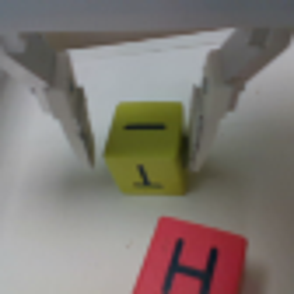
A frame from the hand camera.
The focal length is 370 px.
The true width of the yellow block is 1.5 inches.
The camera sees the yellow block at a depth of 7.2 inches.
